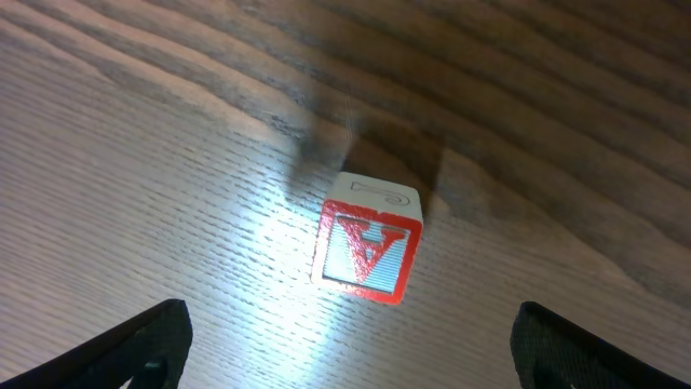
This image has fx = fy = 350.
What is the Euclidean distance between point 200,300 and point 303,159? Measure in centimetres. Approximately 8.3 centimetres.
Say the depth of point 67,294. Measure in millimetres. About 165 millimetres.
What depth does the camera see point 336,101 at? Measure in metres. Roughly 0.121 metres from the viewpoint.
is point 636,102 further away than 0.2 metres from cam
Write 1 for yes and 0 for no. 0
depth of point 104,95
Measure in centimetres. Roughly 13.1 centimetres from the viewpoint.
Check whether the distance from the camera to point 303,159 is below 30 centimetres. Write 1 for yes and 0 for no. 1
